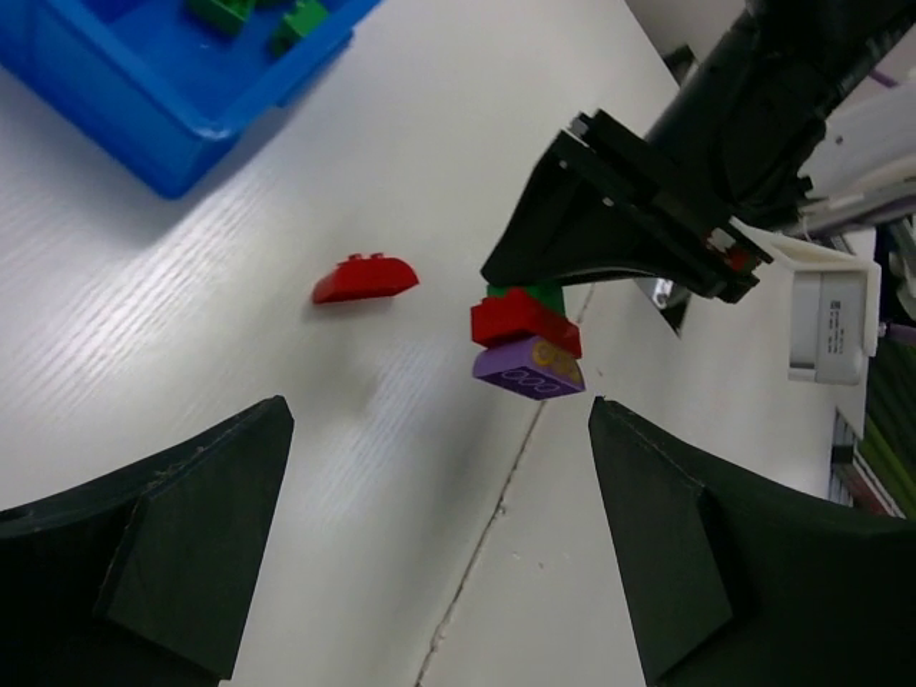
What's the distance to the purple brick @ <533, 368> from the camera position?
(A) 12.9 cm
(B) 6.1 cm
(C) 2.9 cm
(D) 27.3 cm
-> D
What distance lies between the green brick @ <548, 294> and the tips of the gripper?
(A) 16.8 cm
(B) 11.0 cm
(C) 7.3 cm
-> A
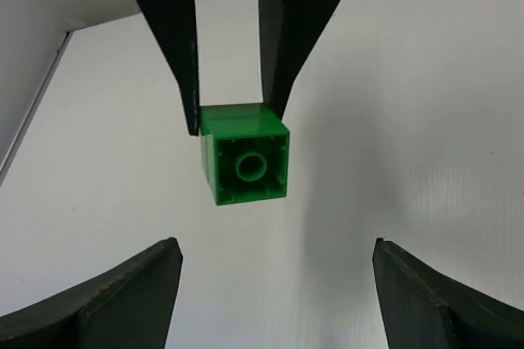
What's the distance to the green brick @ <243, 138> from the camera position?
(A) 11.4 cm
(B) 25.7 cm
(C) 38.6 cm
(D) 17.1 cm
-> D
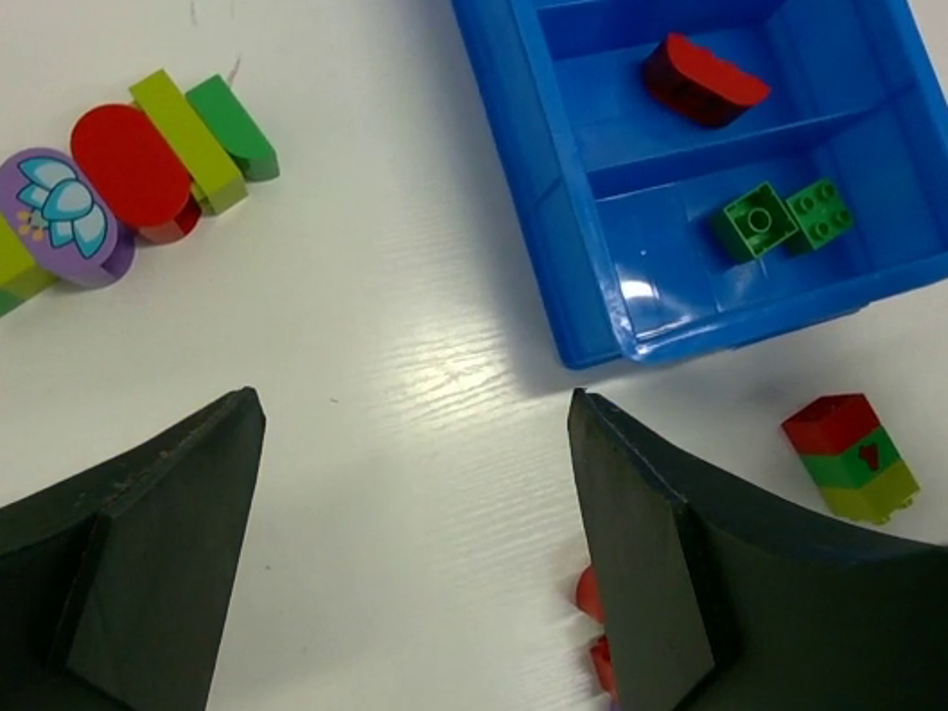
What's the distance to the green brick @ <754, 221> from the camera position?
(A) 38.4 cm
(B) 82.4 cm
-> A
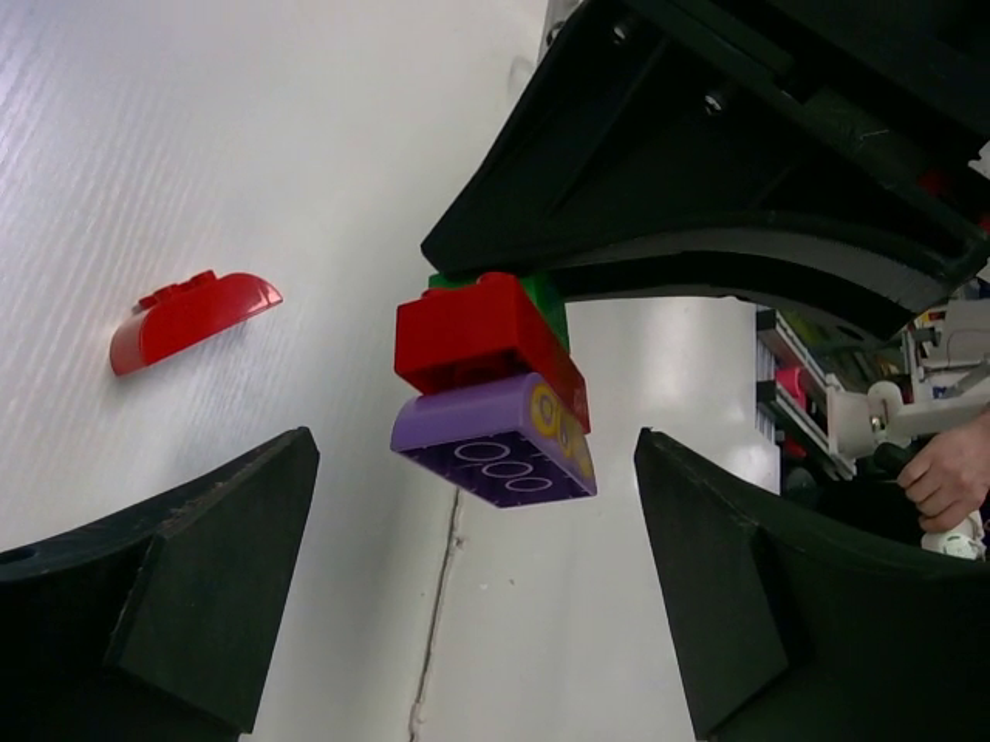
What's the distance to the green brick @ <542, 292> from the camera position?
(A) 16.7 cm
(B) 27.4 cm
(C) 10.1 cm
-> A
